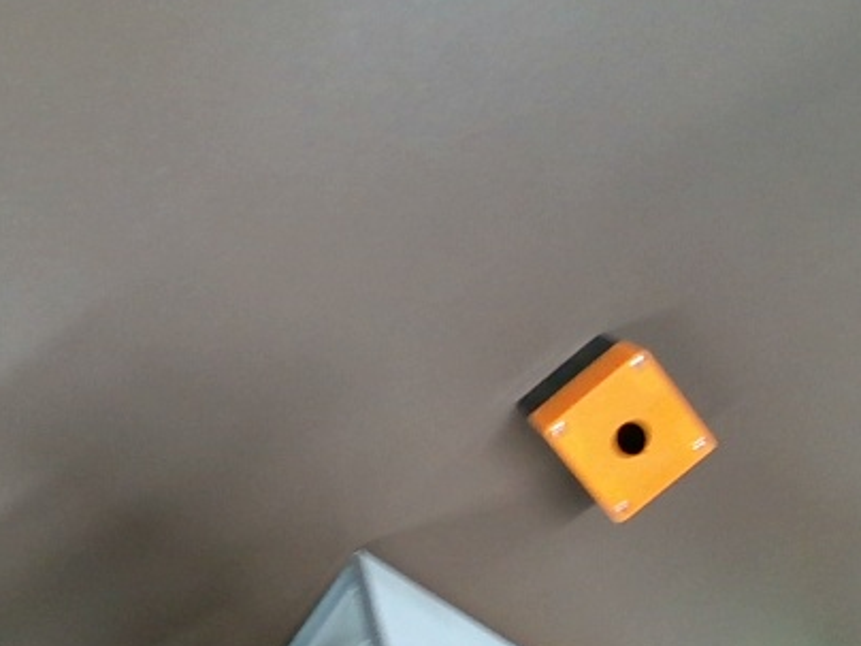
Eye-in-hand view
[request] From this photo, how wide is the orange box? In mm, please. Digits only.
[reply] 75
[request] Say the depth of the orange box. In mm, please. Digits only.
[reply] 470
